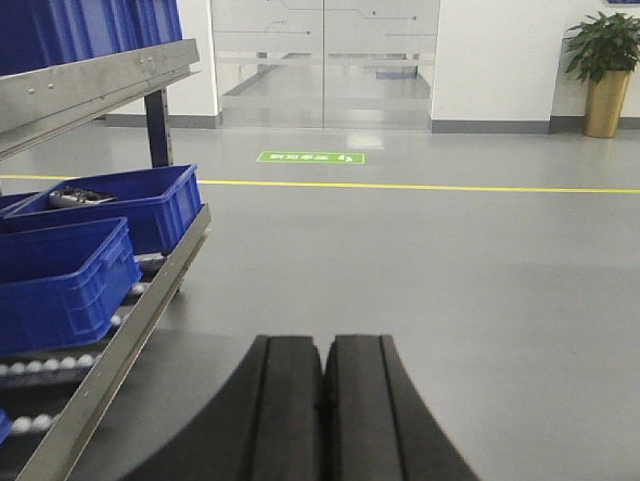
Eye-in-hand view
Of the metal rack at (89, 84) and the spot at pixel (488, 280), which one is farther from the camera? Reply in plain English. Of the spot at pixel (488, 280) and the metal rack at (89, 84), the more distant from the viewpoint is the spot at pixel (488, 280).
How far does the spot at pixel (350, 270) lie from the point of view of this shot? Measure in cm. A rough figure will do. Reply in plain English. Seen from the camera, the spot at pixel (350, 270) lies at a depth of 220 cm.
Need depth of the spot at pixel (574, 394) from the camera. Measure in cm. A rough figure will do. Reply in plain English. The estimated depth of the spot at pixel (574, 394) from the camera is 152 cm.
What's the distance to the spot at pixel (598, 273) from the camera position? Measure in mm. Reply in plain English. The spot at pixel (598, 273) appears at a camera distance of 2179 mm.
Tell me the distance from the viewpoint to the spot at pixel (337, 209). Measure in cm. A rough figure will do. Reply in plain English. The spot at pixel (337, 209) sits 287 cm from the camera.
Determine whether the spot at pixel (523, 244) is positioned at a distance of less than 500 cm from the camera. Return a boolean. true
